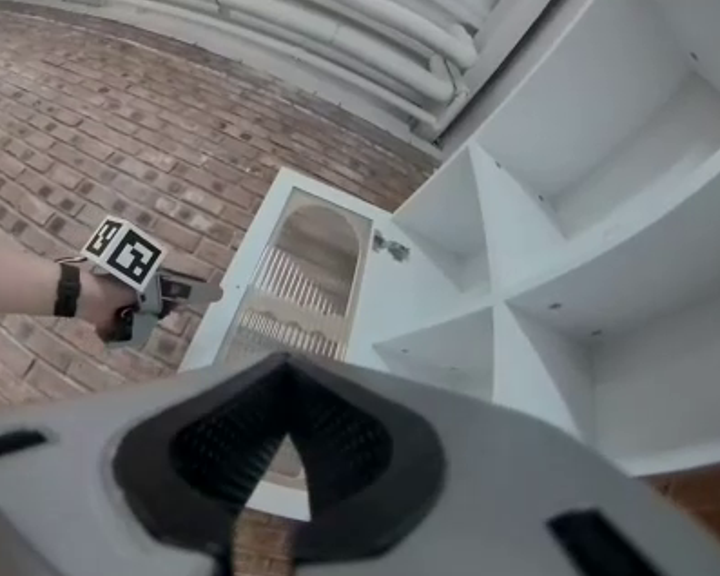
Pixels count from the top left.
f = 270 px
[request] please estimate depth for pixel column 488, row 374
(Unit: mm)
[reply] 541mm
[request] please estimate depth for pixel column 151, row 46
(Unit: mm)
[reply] 614mm
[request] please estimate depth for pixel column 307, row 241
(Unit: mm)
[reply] 551mm
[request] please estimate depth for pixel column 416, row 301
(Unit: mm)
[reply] 628mm
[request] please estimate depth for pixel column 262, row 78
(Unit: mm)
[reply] 839mm
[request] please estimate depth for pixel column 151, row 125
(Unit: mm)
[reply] 551mm
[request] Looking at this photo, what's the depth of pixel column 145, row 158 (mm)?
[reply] 523mm
